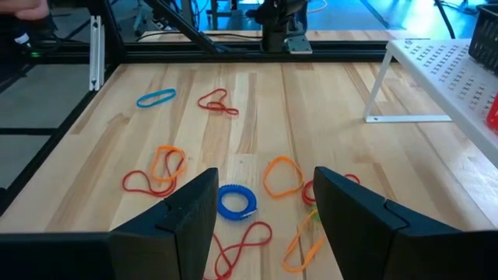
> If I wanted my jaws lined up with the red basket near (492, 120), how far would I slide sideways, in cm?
Right by 19.7 cm
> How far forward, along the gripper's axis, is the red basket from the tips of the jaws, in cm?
~11.0 cm
